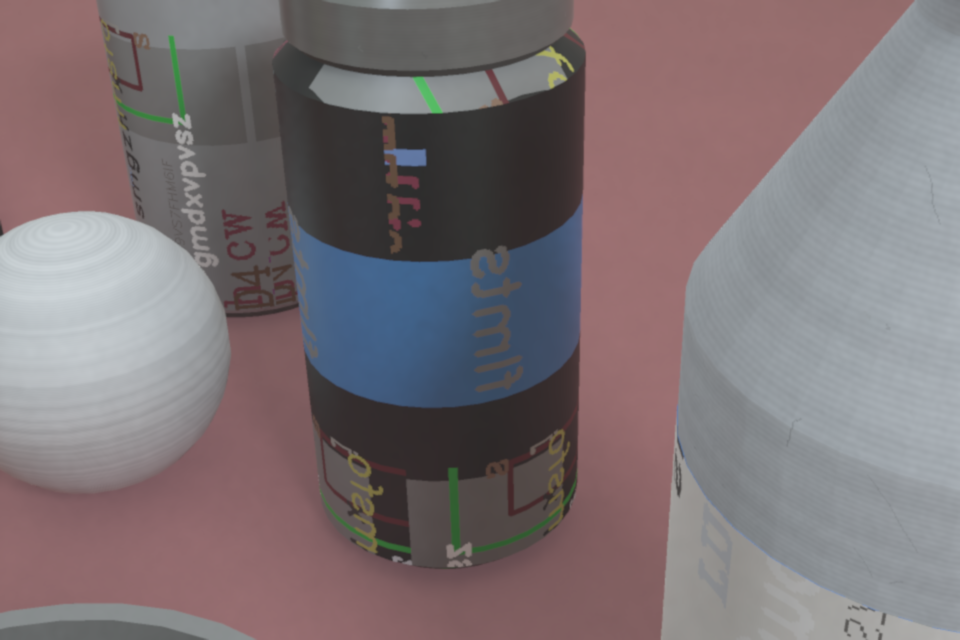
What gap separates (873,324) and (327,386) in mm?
163

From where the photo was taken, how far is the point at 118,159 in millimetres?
486

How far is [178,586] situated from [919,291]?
208 mm

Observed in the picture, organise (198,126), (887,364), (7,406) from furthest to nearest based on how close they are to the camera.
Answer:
(198,126)
(7,406)
(887,364)

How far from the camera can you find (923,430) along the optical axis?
0.12 m

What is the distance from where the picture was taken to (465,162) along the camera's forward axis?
0.776 ft

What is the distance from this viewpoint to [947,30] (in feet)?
0.42

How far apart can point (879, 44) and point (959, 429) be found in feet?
0.14

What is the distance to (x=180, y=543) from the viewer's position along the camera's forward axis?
0.30m

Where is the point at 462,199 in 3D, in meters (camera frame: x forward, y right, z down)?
(0.240, -0.003, -0.022)

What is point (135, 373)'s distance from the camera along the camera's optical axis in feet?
0.94

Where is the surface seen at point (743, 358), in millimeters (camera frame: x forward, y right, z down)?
(139, 28, 4)

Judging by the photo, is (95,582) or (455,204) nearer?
(455,204)

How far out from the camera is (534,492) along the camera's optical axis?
0.28 meters

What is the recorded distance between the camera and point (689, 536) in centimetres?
15.8

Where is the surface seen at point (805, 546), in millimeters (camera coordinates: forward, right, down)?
(137, 34, 24)

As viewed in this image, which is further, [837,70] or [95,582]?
[837,70]

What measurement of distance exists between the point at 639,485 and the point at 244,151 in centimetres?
14.0

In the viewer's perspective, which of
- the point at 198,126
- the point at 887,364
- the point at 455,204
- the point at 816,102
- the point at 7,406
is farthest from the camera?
the point at 816,102

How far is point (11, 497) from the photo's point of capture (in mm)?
320

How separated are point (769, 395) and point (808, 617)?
0.084ft

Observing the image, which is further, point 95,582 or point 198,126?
point 198,126

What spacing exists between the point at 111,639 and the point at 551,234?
0.12 m
